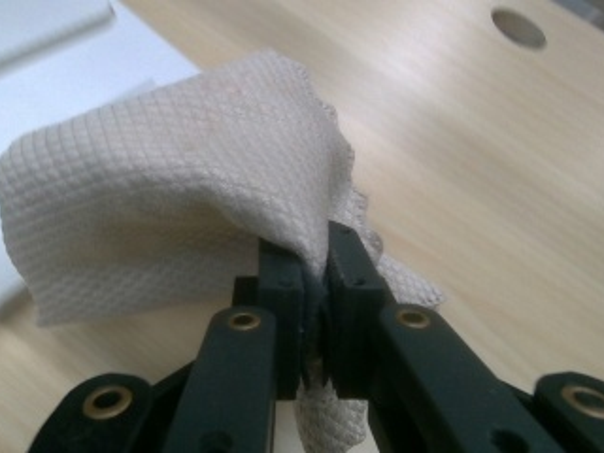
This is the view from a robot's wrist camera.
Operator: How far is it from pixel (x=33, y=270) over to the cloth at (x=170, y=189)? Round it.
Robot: approx. 4 centimeters
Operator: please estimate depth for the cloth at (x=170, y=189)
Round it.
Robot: approx. 8 centimeters
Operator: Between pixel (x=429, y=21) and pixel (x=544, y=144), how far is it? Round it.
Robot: approx. 12 centimeters
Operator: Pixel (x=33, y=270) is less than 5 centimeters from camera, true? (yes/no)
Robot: no
